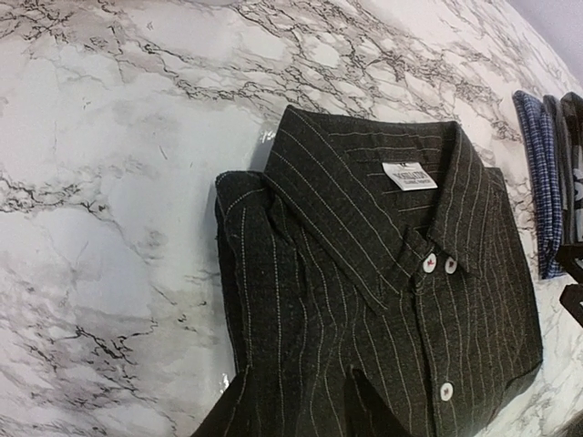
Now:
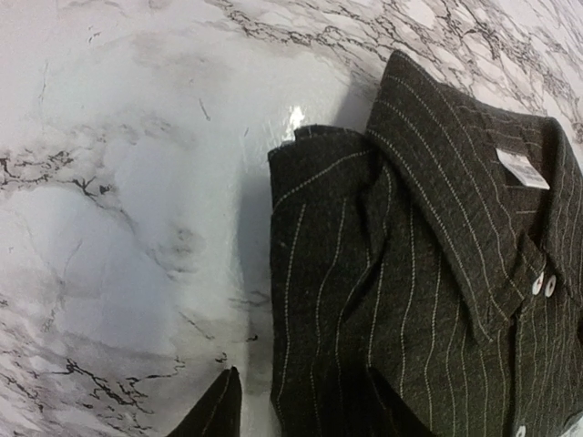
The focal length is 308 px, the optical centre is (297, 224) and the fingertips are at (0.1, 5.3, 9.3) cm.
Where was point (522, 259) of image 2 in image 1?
[406, 246]
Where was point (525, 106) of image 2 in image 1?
[431, 116]
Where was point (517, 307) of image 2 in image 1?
[408, 283]
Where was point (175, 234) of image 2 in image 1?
[148, 234]
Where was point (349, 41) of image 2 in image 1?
[263, 91]
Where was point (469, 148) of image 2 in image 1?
[345, 172]
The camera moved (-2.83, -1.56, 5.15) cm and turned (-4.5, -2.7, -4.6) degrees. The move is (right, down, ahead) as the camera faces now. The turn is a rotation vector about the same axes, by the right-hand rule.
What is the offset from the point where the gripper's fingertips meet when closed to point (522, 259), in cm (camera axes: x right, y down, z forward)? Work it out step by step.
Match in image 1: (406, 246)
Lens distortion: too large to triangulate
Depth ~ 10.5 cm
Right of the camera ~ 9.5 cm
Down from the camera ~ 1.5 cm
Offset = (right, down, depth) - fingertips = (9.5, 1.5, 10.5) - (0.1, 5.3, 9.3) = (9.4, -3.8, 1.2) cm
Is that point where the fingertips would close? no
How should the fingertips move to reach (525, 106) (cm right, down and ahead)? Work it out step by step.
Match in image 1: (431, 116)
Lens distortion: too large to triangulate
Depth ~ 15.9 cm
Right of the camera ~ 15.5 cm
Down from the camera ~ -8.0 cm
Offset = (right, down, depth) - fingertips = (15.5, -8.0, 15.9) - (0.1, 5.3, 9.3) = (15.4, -13.3, 6.6) cm
Is that point where the fingertips would close? no
